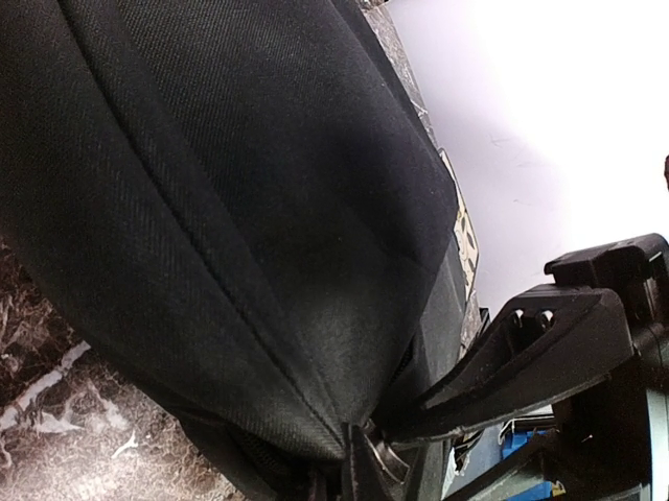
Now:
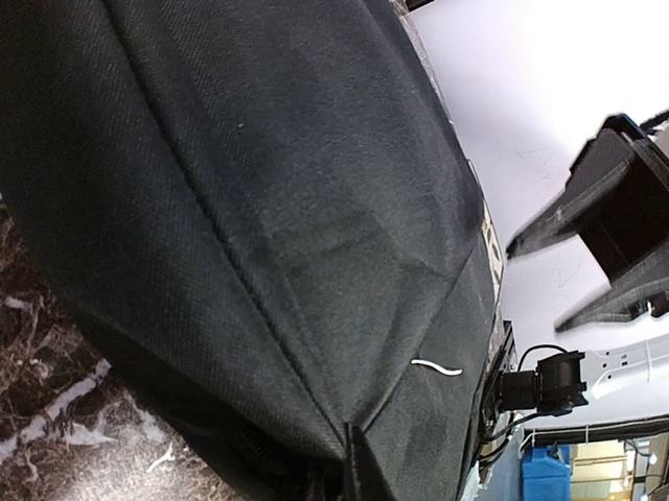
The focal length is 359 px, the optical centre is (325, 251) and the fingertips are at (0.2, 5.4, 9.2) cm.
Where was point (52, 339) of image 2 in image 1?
[21, 335]
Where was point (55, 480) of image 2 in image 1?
[28, 466]
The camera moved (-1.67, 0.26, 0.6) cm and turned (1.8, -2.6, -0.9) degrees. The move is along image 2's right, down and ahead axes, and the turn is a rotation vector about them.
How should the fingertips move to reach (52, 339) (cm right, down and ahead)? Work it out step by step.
In image 1: (21, 335)
Lens distortion: too large to triangulate
Depth ≈ 10.3 cm
Right of the camera ≈ -10.0 cm
Down from the camera ≈ 3.2 cm
From the fingertips = (right, down, depth) - fingertips = (-10.0, 3.2, 10.3) - (0.2, 5.4, 9.2) = (-10.2, -2.2, 1.1) cm
If I closed now, would that point be between the fingertips? no
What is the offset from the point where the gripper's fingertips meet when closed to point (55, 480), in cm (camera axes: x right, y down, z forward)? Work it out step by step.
In image 1: (28, 466)
Lens distortion: too large to triangulate
Depth ≈ 8.7 cm
Right of the camera ≈ -10.0 cm
Down from the camera ≈ 8.5 cm
From the fingertips = (right, down, depth) - fingertips = (-10.0, 8.5, 8.7) - (0.2, 5.4, 9.2) = (-10.2, 3.1, -0.5) cm
If I closed now, would that point be between the fingertips? no
